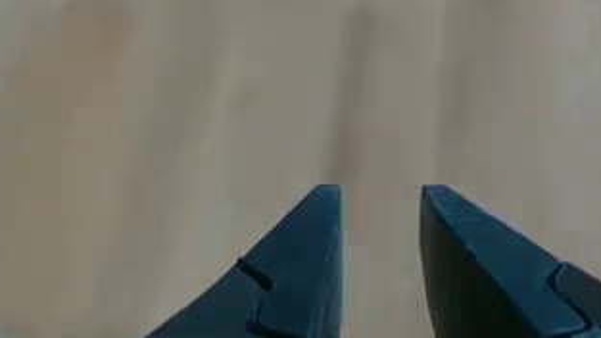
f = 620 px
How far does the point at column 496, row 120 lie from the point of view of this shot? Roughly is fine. 229 millimeters
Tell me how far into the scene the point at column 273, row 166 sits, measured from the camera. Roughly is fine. 234 millimeters
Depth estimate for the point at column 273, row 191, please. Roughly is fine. 232 millimeters
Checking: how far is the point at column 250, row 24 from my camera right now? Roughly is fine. 251 millimeters
